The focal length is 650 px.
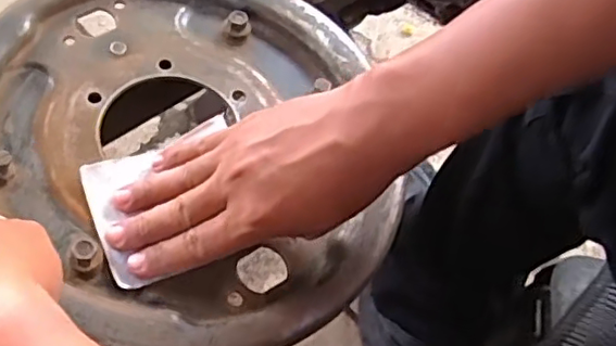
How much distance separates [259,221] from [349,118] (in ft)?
0.231

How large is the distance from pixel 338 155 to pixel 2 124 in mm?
220

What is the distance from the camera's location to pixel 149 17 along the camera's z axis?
0.465 meters

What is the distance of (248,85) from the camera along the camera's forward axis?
0.452 m

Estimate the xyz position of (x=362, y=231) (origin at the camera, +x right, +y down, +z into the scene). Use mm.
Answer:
(30, 35, 403)

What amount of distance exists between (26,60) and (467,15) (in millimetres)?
282

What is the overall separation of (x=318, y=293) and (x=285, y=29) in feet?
0.664

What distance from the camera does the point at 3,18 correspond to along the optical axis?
0.416 meters

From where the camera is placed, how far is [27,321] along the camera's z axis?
0.209 meters

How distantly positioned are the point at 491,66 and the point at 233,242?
15.4cm

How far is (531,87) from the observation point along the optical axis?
33.9cm

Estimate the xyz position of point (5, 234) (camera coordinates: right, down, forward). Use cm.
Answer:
(-12.2, 2.5, 24.6)

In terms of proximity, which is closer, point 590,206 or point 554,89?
point 554,89

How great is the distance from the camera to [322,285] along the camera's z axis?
0.380 metres

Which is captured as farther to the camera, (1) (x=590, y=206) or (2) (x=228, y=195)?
(1) (x=590, y=206)

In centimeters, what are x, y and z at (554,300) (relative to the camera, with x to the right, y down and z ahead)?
(18.9, 10.2, 57.0)

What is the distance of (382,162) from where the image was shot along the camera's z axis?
344 mm

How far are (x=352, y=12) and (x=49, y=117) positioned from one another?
30.4cm

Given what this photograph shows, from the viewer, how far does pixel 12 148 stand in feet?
1.270

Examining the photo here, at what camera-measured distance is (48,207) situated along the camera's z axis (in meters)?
0.372
